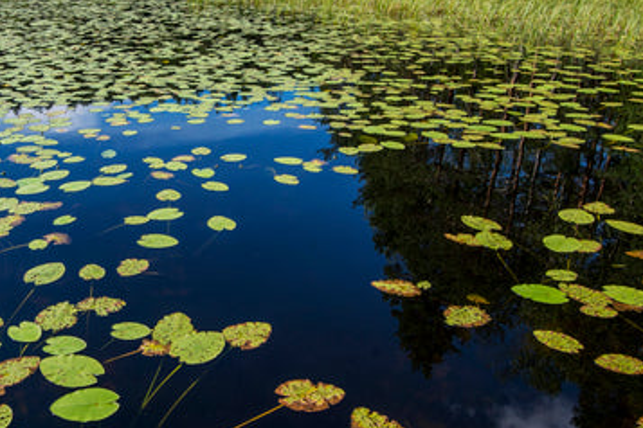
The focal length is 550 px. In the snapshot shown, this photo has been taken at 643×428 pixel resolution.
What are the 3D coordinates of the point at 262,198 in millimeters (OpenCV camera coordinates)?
(-458, -116, 3854)

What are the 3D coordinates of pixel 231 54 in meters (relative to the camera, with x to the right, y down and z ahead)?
(-1.53, -2.61, 8.71)

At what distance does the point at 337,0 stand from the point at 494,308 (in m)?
14.1

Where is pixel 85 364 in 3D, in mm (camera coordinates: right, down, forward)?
(-920, 584, 1996)

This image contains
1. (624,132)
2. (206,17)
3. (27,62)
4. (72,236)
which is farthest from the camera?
(206,17)

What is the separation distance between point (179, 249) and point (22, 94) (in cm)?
419

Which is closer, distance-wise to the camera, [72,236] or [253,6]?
[72,236]

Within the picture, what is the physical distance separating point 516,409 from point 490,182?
232 centimetres

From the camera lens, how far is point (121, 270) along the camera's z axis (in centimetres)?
270

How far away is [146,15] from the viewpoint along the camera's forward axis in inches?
530

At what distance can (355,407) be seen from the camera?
2.12m

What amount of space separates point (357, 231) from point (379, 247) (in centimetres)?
23

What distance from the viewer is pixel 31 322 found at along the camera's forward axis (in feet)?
7.16

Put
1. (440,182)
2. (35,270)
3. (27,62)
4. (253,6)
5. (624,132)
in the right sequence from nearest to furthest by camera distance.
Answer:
(35,270) < (440,182) < (624,132) < (27,62) < (253,6)

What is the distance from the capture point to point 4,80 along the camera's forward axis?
6.34m

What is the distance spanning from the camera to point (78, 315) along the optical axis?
232 centimetres

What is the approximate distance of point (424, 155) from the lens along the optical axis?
4787mm

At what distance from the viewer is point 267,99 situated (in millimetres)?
6380

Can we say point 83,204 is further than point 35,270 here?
Yes

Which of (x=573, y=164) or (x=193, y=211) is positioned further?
(x=573, y=164)

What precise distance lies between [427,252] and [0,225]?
8.17 ft

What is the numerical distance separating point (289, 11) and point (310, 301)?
44.6 feet

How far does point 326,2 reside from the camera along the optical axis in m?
15.4
